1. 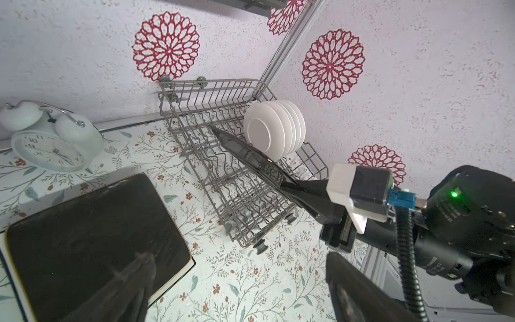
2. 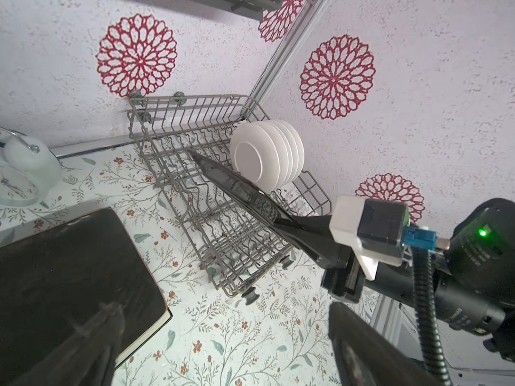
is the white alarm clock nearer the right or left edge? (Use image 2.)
left
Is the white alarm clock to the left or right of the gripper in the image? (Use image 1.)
left
